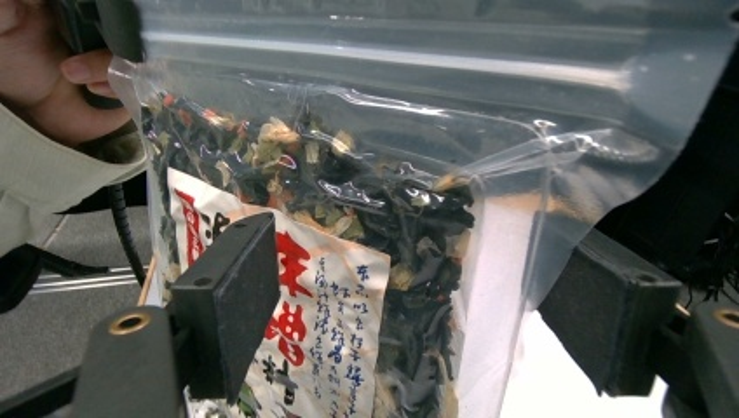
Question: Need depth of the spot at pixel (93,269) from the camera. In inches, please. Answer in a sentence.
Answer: Along the camera's viewing axis, the spot at pixel (93,269) is 50.8 inches out.

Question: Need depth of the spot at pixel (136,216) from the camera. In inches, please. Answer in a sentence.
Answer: Along the camera's viewing axis, the spot at pixel (136,216) is 64.8 inches out.

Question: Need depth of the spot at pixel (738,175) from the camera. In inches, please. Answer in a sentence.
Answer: Along the camera's viewing axis, the spot at pixel (738,175) is 46.6 inches out.

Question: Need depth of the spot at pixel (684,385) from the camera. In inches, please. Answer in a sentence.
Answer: Along the camera's viewing axis, the spot at pixel (684,385) is 2.4 inches out.

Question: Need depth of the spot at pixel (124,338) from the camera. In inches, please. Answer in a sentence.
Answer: Along the camera's viewing axis, the spot at pixel (124,338) is 2.3 inches out.

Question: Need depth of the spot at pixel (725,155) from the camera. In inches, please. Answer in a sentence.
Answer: Along the camera's viewing axis, the spot at pixel (725,155) is 46.5 inches out.

